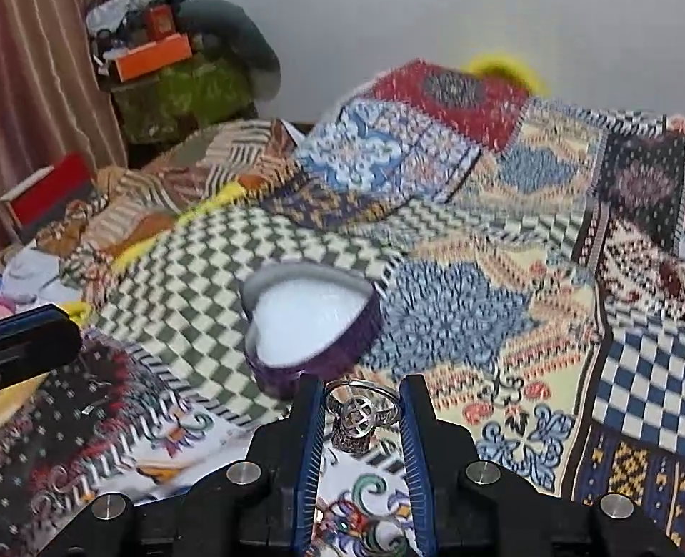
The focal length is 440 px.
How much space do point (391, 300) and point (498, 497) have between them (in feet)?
0.878

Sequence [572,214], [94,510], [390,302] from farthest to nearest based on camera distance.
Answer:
[572,214]
[390,302]
[94,510]

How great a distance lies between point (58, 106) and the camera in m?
1.465

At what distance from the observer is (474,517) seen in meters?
0.069

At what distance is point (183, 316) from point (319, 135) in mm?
343

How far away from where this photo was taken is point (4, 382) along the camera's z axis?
115 millimetres

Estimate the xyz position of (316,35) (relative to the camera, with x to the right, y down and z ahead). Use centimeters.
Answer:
(-10.5, -91.8, 149.2)

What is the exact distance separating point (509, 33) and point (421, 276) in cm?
120.8

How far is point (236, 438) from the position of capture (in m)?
0.252

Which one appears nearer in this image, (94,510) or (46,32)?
(94,510)

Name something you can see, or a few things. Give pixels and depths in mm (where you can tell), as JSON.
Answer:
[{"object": "quilt", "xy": [548, 308], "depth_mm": 289}, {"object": "open heart-shaped tin", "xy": [308, 323], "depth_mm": 301}, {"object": "silver ring", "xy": [358, 416]}]

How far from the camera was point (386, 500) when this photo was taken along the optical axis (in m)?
0.196

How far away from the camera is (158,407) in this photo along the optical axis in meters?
0.282

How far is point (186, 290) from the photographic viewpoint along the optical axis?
361mm

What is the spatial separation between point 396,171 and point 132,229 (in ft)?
1.888

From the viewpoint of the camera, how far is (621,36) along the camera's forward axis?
96.6 centimetres

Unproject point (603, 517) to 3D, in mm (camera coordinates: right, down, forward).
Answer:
(46, 42, 59)

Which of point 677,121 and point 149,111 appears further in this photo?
point 149,111
